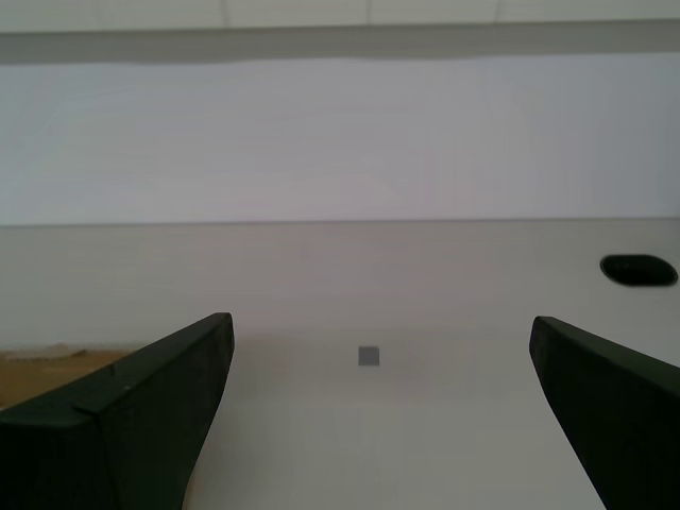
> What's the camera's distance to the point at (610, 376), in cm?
I'd estimate 8 centimeters.
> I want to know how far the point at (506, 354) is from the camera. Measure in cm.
It's 48 centimeters away.
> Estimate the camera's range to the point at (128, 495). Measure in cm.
Somewhere near 6 centimeters.
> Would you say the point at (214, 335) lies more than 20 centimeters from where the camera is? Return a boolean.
false
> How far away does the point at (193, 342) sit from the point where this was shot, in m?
Depth: 0.08 meters.
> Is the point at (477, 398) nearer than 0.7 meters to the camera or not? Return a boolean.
true
